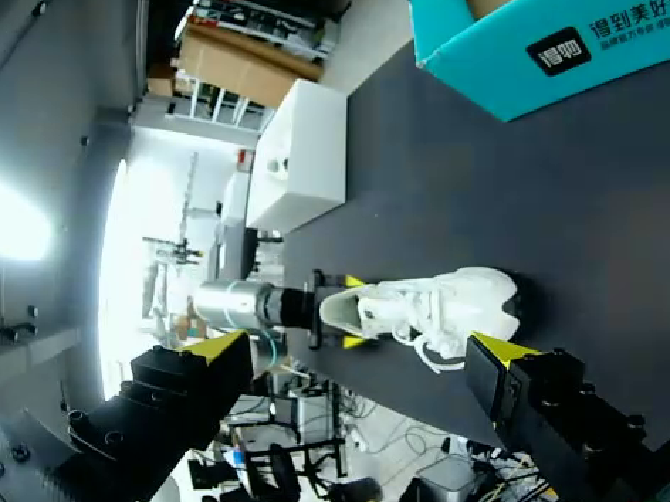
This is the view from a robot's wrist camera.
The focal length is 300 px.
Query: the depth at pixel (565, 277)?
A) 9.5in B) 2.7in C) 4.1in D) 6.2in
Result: A
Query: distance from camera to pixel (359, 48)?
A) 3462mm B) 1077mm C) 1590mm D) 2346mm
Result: D
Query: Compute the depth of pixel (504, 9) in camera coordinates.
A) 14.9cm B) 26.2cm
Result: A
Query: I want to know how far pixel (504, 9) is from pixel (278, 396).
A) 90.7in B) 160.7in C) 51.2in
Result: A
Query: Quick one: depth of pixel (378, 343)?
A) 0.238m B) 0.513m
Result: B
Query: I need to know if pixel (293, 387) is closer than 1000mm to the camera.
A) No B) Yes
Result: A
